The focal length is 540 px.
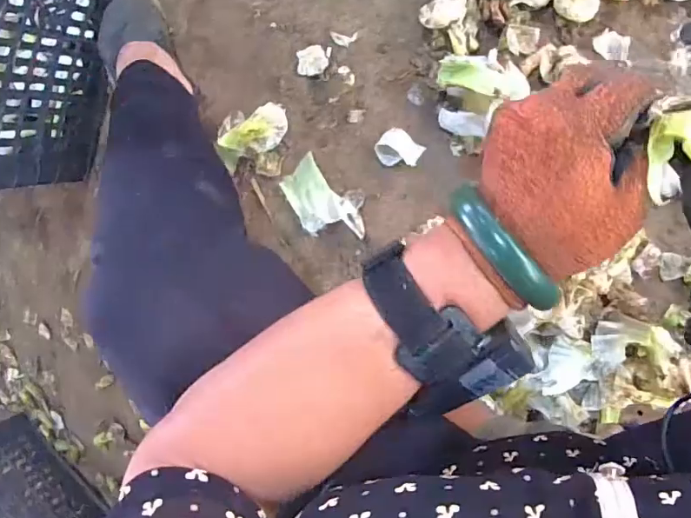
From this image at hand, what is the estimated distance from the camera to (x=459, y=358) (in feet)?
0.783

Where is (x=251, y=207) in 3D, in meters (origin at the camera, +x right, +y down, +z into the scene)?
(-0.109, -0.059, 0.606)

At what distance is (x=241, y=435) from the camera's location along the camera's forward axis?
239mm

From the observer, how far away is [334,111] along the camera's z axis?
57.7 cm

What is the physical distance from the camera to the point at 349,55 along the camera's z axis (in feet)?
1.840

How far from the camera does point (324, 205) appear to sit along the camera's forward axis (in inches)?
22.64

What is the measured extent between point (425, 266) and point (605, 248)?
0.080 m

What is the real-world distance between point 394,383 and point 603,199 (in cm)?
12.2

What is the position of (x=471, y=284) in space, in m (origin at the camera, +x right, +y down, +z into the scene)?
(0.054, 0.011, 0.227)

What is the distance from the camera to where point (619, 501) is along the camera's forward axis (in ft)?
0.578

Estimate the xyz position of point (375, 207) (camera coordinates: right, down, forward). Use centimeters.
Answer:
(3.1, -5.5, 57.5)

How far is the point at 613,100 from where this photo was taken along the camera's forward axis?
18.8 cm

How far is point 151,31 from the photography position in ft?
1.832

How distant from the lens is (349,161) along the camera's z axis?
1.895 ft

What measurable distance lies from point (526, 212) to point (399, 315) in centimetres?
7.0
